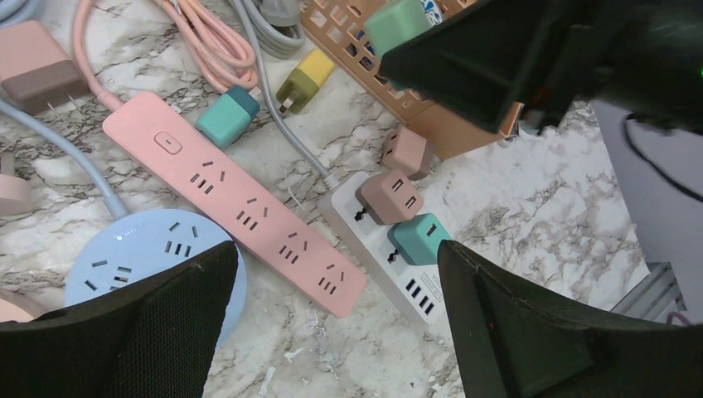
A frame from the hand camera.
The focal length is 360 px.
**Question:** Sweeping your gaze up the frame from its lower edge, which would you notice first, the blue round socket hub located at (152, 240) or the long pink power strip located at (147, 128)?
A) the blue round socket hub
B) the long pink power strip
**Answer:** A)

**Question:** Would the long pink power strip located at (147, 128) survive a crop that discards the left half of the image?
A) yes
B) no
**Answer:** B)

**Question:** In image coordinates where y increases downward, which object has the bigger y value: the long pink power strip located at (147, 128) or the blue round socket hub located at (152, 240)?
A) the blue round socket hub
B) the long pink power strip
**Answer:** A)

